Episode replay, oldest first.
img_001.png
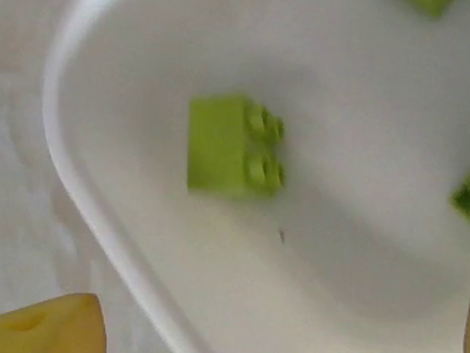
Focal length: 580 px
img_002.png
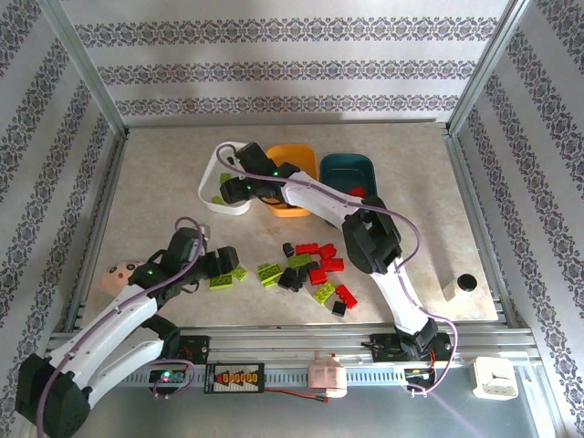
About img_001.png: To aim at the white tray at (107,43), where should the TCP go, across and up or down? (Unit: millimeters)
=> Left 56 mm, then up 11 mm.
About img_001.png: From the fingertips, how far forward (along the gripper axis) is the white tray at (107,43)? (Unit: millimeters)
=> Approx. 107 mm.
